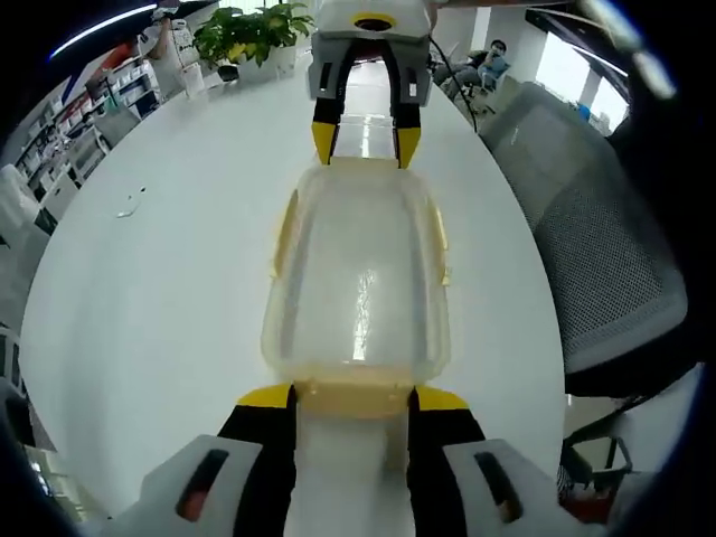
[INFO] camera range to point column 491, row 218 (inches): 9.5
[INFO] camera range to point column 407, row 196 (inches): 8.3
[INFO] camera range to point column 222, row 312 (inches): 7.1
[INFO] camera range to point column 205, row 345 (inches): 6.5
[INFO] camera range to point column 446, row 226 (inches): 9.1
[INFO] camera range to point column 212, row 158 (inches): 11.5
